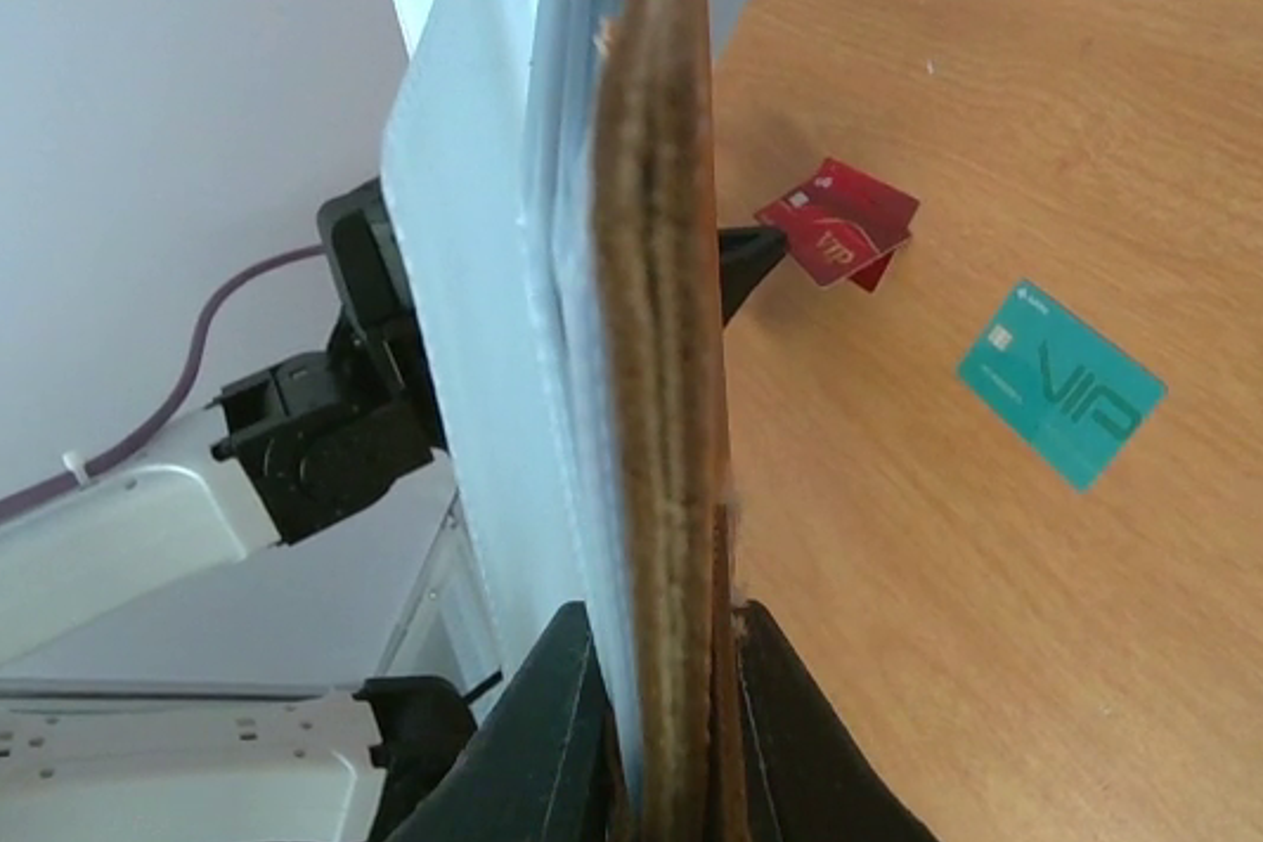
Suppose the red card near (843, 218) leans over sideways onto the teal card near (1074, 396). Which side of the red card near (843, 218) should be propped, right or left, camera's view?
=> right
If this photo were rotated 180 degrees, which would then sit nearer the top edge, the teal card near (1074, 396) or the red card near (843, 218)?
=> the teal card
To line the red card near (843, 218) up vertically with the teal card near (1074, 396) in the picture, must the red card near (843, 218) slide to the right?
=> yes
Starting a slow upward pan at the bottom of the picture, which would a viewer see before the other: the teal card near (1074, 396) or the red card near (843, 218)?
=> the teal card
